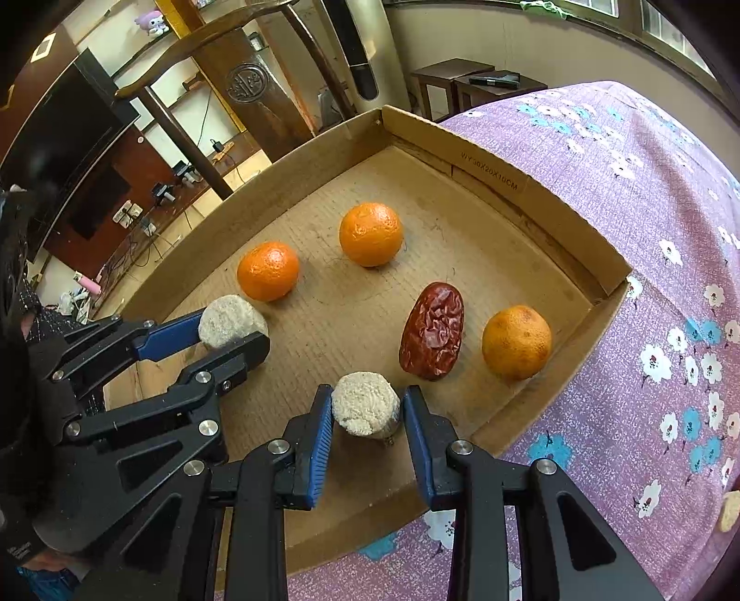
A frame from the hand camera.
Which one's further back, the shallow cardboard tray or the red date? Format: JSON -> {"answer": "shallow cardboard tray"}
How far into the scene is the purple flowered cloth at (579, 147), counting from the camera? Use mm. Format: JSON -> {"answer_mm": 174}
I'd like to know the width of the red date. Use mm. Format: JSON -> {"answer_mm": 25}
